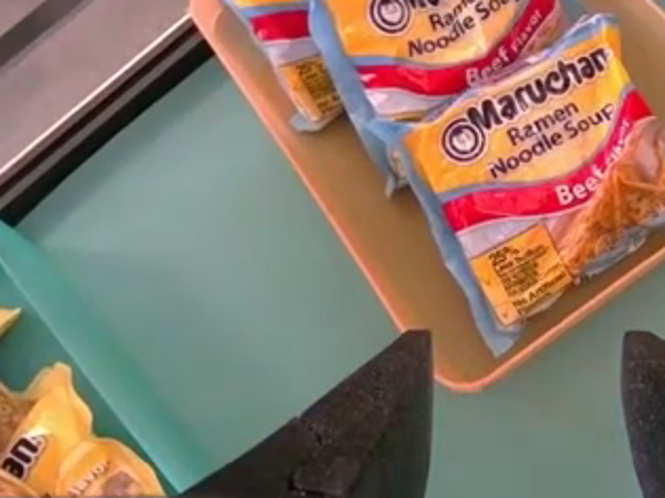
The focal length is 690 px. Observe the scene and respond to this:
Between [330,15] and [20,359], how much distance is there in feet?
0.801

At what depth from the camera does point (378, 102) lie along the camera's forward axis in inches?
13.68

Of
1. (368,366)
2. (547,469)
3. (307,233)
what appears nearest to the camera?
(368,366)

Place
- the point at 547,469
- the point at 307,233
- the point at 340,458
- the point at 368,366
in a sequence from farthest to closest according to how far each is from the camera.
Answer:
the point at 307,233 > the point at 547,469 > the point at 368,366 > the point at 340,458

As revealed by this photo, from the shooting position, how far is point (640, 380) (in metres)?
0.088

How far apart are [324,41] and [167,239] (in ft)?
0.472

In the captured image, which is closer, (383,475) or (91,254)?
(383,475)

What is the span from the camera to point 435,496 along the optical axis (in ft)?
1.037

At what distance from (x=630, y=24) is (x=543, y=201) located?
101 mm

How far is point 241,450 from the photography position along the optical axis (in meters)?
0.351

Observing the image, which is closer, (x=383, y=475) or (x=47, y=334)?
(x=383, y=475)

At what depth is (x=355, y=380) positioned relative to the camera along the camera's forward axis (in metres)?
0.087

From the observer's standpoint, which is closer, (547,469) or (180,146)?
(547,469)

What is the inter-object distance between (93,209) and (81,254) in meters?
0.026

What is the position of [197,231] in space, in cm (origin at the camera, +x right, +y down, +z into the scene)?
(-7.2, -1.0, 39.9)

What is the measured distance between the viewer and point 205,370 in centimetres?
37.0

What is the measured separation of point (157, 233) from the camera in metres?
0.405

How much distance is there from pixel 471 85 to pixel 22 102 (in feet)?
5.031

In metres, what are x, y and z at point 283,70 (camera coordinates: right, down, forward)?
(-0.024, -0.094, 0.371)

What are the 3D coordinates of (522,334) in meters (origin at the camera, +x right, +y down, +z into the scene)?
(0.091, 0.041, 0.320)

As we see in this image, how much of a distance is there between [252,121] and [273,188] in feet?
0.151

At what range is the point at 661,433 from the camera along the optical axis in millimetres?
82

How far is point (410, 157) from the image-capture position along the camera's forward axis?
1.035 ft
